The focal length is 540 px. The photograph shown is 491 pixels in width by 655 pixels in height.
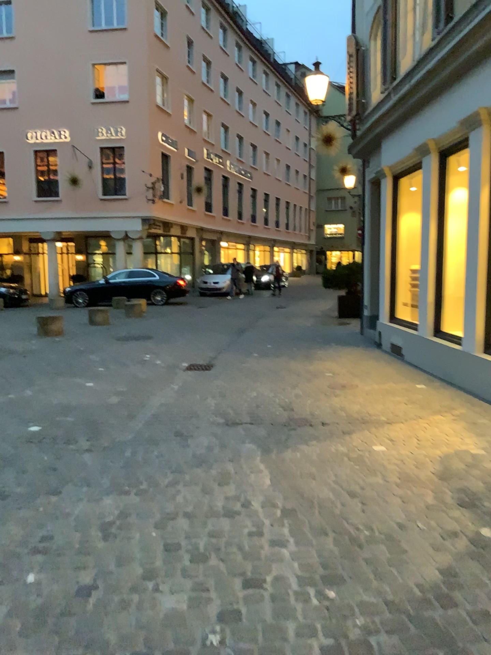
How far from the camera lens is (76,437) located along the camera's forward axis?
4238mm

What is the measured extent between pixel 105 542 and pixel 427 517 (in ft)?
5.23

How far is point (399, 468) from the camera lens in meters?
3.40

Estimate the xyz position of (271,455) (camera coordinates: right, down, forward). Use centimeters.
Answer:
(18, 92, 370)

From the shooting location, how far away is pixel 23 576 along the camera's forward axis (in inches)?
90.2

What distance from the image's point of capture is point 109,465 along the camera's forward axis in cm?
362

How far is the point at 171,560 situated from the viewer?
239cm

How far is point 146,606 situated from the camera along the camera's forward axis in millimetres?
2074

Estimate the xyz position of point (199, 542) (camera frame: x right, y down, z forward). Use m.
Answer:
(-0.21, 1.04, 2.54)

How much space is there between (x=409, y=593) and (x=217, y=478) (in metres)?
1.46

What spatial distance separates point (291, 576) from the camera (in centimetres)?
225

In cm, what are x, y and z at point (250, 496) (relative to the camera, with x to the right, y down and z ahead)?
(3, 99, 304)

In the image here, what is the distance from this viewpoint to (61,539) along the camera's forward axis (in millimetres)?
2605

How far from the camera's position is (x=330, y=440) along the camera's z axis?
157 inches

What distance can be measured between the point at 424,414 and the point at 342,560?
2518 millimetres

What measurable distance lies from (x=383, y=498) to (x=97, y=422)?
2634mm
